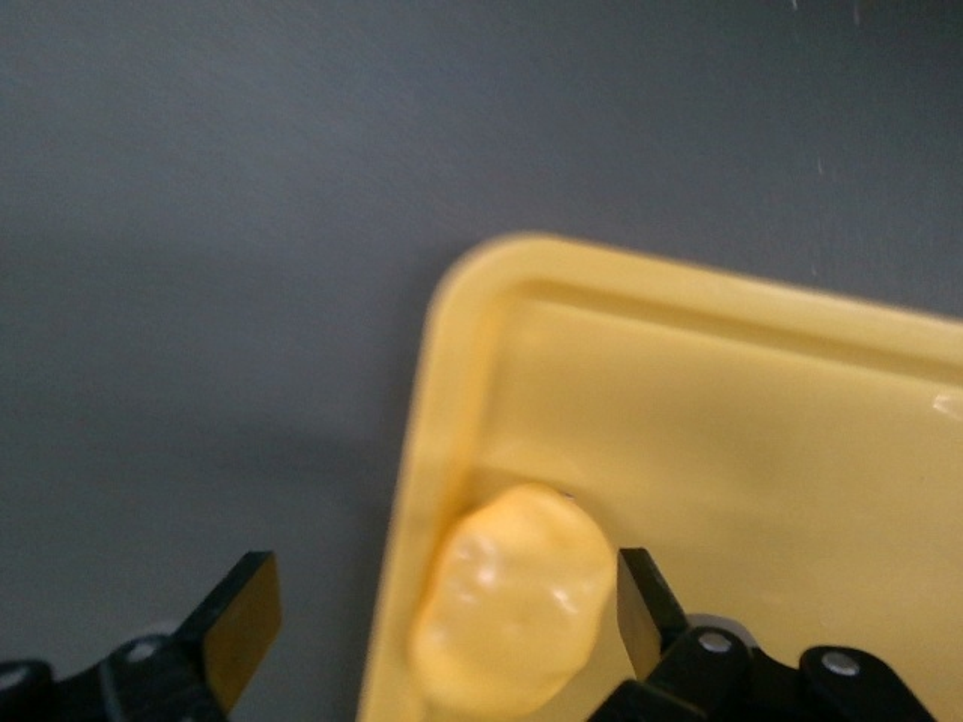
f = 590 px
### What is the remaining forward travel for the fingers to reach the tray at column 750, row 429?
roughly 8.0 cm

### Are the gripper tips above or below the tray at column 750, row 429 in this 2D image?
below

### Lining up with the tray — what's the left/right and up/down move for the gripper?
right 12.0 cm, up 3.0 cm

